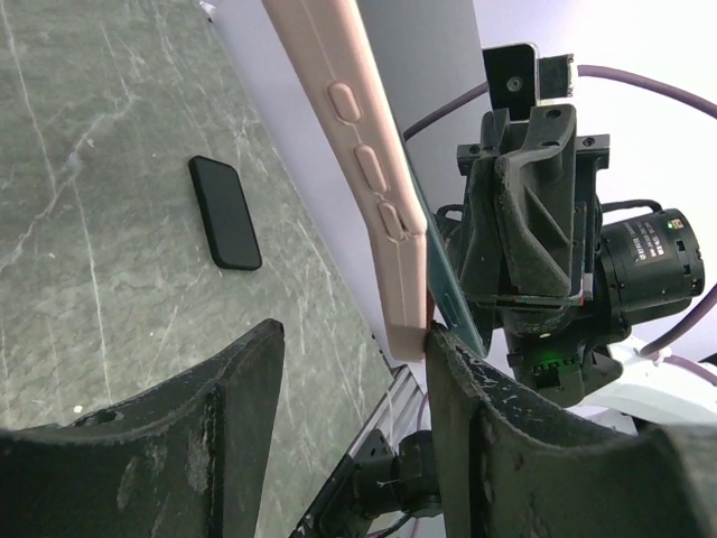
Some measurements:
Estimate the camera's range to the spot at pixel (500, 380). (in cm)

9.5 centimetres

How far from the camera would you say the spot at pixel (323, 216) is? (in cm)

85.5 centimetres

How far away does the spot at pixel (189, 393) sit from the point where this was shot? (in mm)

88 millimetres

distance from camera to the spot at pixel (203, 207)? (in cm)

58.9 centimetres

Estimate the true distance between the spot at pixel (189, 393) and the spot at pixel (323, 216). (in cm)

77.6 centimetres

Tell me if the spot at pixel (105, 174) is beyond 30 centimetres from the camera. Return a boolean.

true

